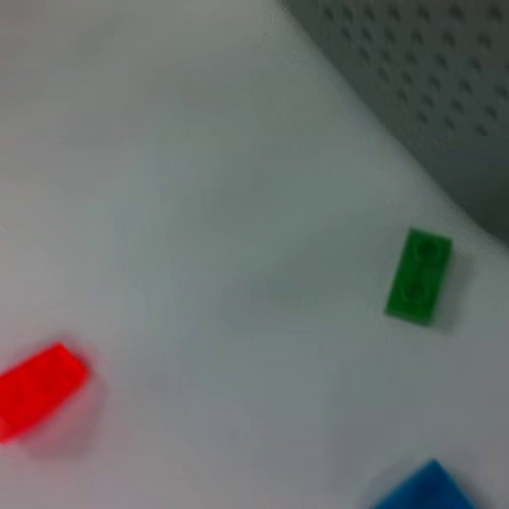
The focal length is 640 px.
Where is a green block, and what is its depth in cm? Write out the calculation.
Location: (423, 265)
Edge pixels: (407, 319), (432, 235)
Apparent size = sqrt((432 - 407)^2 + (319 - 235)^2) = 88 px
Physical size: about 3.2 cm
Depth = focal length * physical size / apparent size = 640 * 3.2 / 88 = 23.3 cm
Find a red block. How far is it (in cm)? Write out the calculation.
Location: (18, 398)
Edge pixels: (18, 365), (46, 416)
Apparent size = sqrt((46 - 18)^2 + (416 - 365)^2) = 58 px
Physical size: about 2.0 cm
Depth = focal length * physical size / apparent size = 640 * 2.0 / 58 = 22.1 cm
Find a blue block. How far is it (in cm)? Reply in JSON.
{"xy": [431, 488], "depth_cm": 20.9}
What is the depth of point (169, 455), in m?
0.22
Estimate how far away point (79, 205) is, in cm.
25.4
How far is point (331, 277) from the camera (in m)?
0.24
